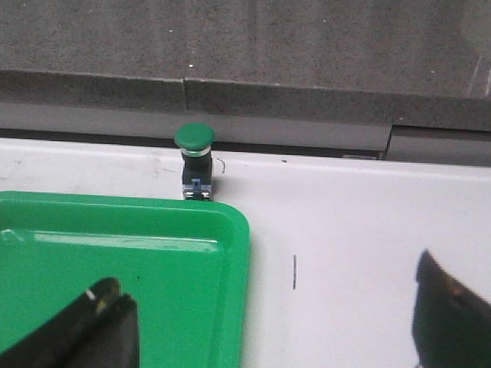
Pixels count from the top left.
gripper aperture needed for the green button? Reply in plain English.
Edge to edge, the green button spans 37 mm.

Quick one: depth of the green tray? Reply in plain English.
The green tray is at a depth of 439 mm.

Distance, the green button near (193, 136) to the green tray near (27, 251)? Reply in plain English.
Measured in 3D, the distance from the green button near (193, 136) to the green tray near (27, 251) is 181 mm.

